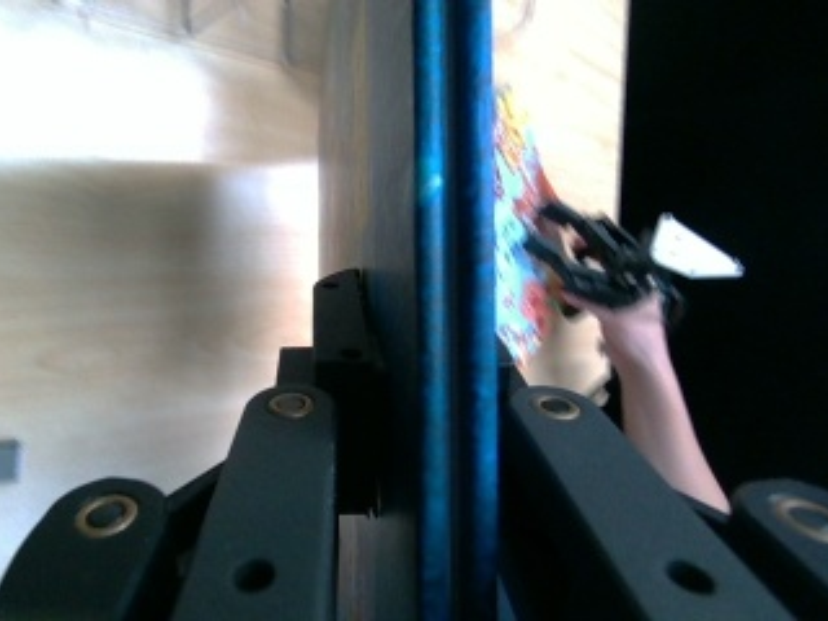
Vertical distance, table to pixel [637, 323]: 11.4 cm
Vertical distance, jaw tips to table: 25.4 cm
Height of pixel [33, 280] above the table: 0.0 cm
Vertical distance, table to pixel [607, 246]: 8.4 cm
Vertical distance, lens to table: 33.0 cm
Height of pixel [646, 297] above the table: 12.3 cm
